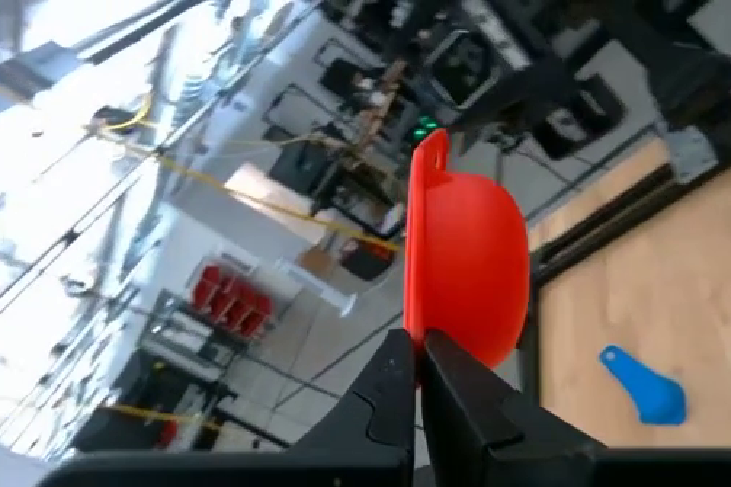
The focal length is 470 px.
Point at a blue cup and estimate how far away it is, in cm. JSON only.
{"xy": [645, 391], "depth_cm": 53.3}
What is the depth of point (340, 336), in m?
4.901
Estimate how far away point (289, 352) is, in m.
5.491
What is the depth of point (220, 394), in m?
3.035
